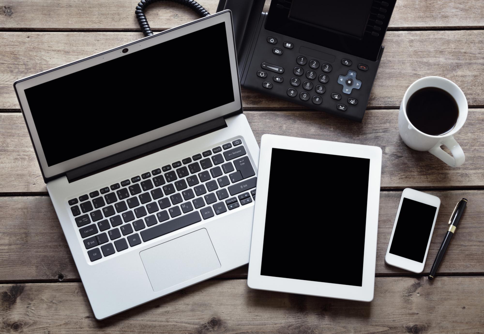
Prompt: Depth reading at the tablet at (315,218) (centimetres)?
Response: Somewhere near 84.6 cm.

Prompt: Tell me the distance between the camera and the laptop keyboard at (164,200). I need it in centimetres.
Response: I'd estimate 84.6 cm.

Prompt: Distance between the tablet at (315,218) and the smartphone at (412,230) please
I need it in centimetres.
Response: I get 15.7 cm.

Prompt: Estimate the camera's range to the smartphone at (412,230). I need it in centimetres.
Response: The smartphone at (412,230) sits about 86.6 cm away.

Prompt: Find the distance between the laptop at (147,160) and the camera. I need it in centimetres.
Response: Looks like 86.2 cm.

